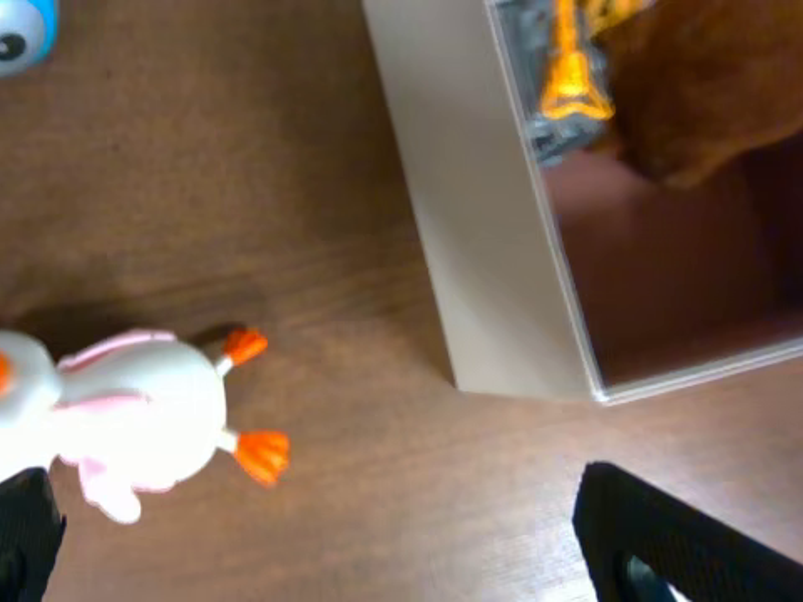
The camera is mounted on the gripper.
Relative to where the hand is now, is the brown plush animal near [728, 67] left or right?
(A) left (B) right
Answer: B
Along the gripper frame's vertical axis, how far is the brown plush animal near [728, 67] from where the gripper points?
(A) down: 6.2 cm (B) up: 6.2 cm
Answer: B
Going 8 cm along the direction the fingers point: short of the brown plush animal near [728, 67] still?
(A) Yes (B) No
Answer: A
